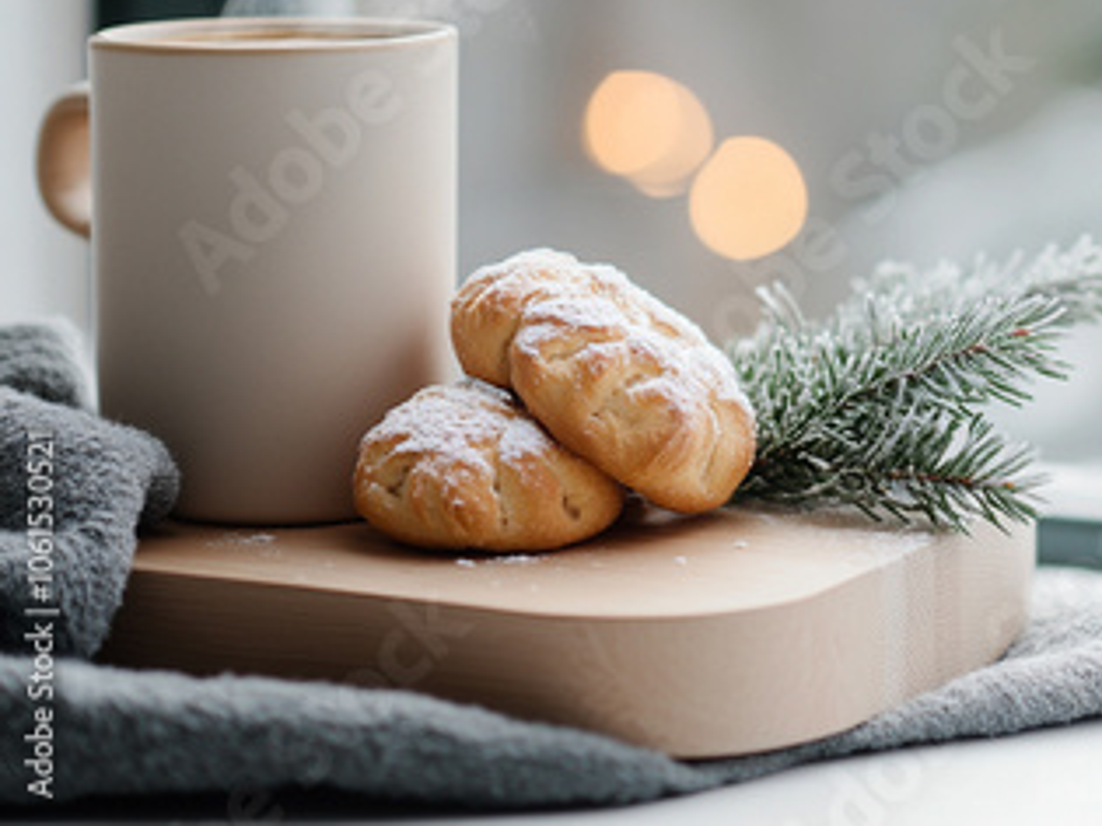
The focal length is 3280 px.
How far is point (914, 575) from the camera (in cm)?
70.6
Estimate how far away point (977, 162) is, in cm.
93.4
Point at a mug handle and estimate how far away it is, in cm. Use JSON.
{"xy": [68, 159], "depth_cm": 78.2}
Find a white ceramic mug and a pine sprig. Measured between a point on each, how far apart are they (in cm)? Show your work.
White ceramic mug: pixel (264, 243), depth: about 71.3 cm
Pine sprig: pixel (918, 383), depth: about 74.7 cm
Offset in the image plane: about 14.6 cm
Depth offset = 74.7 - 71.3 = 3.4 cm
Distance = sqrt(offset in the image plane^2 + depth offset^2) = sqrt(14.6^2 + 3.4^2) = 15.0 cm
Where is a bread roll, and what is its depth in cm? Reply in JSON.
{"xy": [477, 477], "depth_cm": 68.8}
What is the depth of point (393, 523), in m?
0.696
